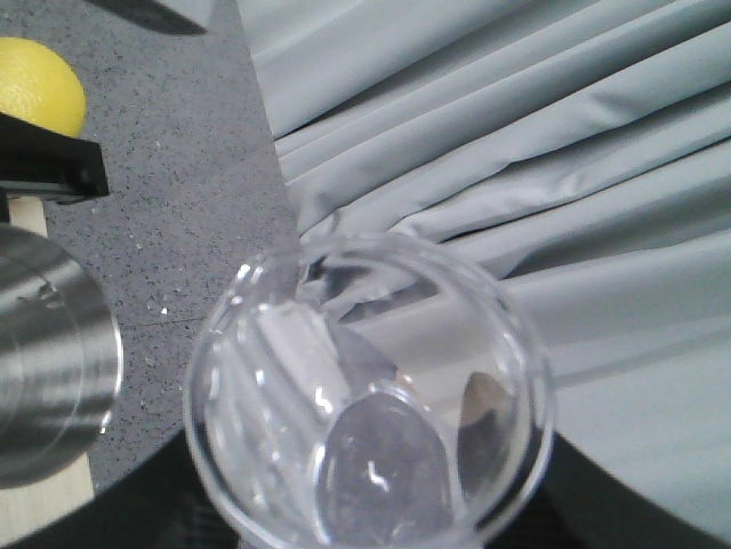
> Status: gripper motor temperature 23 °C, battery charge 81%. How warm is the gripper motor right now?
The gripper motor is at 23 °C.
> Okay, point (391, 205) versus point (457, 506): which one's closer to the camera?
Point (457, 506)
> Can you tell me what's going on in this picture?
A clear, rounded see-through object is in front of the camera, with a shiny metal container, a round yellow object, a speckled dark grey surface and pale grey draped fabric around it.
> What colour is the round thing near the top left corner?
It's yellow.
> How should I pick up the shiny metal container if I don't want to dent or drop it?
Grip it gently but firmly around its sides and keep it level in case there's something inside.
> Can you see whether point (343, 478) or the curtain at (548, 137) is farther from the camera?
The curtain at (548, 137)
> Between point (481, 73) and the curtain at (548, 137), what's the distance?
96 millimetres
